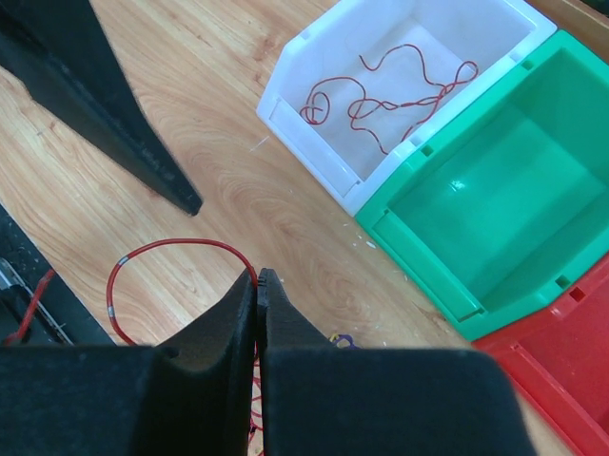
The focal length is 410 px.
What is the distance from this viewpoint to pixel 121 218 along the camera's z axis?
0.361 m

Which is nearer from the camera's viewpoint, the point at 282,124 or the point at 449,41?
the point at 282,124

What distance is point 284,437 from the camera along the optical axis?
2.9 cm

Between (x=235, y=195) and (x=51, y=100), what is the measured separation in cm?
24.9

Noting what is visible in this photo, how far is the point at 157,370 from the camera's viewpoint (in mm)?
34

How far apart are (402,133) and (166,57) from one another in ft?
0.779

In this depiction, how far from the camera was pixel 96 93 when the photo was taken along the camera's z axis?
94mm

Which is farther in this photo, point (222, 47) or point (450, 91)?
point (222, 47)

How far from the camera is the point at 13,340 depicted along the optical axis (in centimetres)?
33.8

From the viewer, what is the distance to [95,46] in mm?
90

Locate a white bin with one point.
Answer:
(304, 120)

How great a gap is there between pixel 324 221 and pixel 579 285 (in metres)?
0.179

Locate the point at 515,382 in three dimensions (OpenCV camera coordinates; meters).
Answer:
(0.141, 0.104, 0.284)

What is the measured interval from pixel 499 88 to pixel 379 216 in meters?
0.114

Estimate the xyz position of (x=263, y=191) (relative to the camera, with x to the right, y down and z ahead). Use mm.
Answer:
(-37, -32, 357)

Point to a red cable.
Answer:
[173, 242]

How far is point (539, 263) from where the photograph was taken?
0.962 feet

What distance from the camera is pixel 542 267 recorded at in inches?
11.16
